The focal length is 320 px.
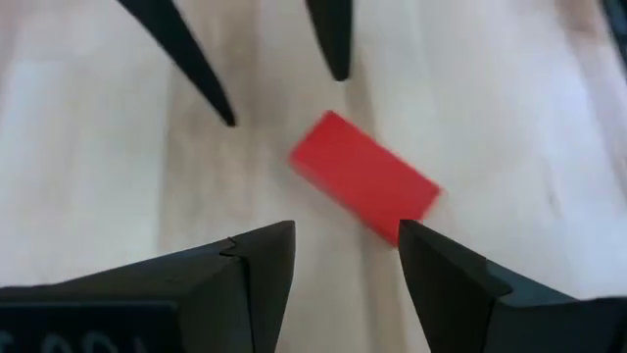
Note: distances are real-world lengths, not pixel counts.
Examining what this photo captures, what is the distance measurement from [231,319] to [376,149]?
9.8 centimetres

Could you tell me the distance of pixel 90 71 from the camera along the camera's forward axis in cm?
17.1

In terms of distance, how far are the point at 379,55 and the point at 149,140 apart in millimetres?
127

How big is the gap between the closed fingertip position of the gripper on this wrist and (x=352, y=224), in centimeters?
3.6

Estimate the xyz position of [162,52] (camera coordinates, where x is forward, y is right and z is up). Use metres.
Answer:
(0.173, -0.085, 0.070)

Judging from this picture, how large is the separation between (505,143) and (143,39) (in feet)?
0.655

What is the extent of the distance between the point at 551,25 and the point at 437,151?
10.1 cm

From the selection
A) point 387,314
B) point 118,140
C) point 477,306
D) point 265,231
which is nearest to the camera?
point 477,306

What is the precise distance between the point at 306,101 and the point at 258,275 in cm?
11.2

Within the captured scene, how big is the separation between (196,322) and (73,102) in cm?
17.9

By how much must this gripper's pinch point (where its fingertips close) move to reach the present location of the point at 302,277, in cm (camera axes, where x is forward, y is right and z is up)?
(3.0, -1.6, -2.4)

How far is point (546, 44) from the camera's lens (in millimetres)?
169

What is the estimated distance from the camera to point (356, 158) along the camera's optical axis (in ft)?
0.443

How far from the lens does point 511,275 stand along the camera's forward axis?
6.6cm

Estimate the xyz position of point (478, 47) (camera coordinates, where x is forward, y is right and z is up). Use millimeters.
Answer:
(170, 87, 71)

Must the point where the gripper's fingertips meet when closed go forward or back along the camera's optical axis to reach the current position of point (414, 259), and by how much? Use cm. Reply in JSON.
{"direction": "back", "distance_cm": 1.9}

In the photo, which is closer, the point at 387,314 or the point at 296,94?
the point at 387,314

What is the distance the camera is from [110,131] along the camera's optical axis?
16.1cm

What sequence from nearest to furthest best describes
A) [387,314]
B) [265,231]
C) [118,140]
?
[265,231] < [387,314] < [118,140]

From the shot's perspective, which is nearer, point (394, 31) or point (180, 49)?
point (180, 49)

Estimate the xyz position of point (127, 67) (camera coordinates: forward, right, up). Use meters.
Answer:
(0.171, -0.103, 0.061)

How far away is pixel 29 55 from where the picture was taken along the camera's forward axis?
17.5 cm

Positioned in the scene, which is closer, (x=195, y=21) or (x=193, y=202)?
(x=193, y=202)

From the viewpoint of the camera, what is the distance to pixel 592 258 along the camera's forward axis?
0.139m

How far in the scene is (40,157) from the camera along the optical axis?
158 millimetres

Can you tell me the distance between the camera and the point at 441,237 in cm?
8.8

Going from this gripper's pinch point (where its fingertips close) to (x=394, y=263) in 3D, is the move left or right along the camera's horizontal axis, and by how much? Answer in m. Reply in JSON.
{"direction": "right", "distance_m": 0.024}
